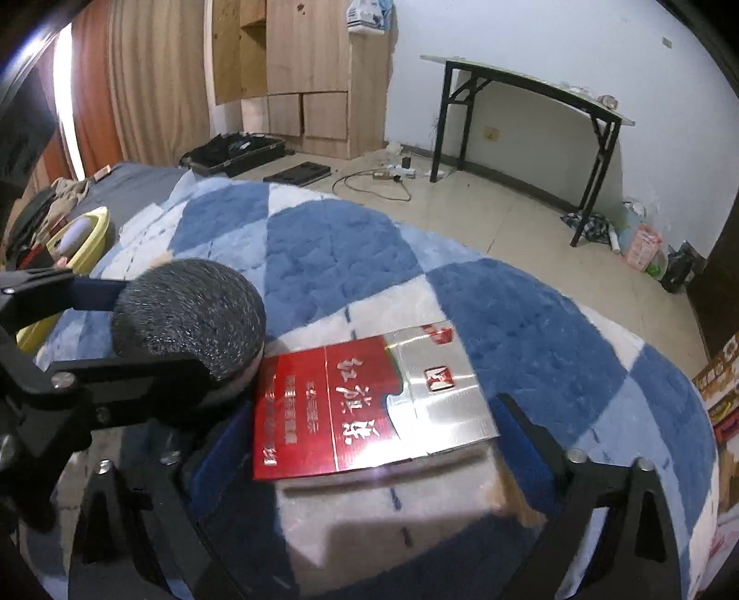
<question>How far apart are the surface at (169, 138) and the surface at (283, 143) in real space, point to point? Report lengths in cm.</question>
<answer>87 cm</answer>
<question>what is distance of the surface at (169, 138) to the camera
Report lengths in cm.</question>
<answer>134 cm</answer>
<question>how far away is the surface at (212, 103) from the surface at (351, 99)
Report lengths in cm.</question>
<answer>111 cm</answer>
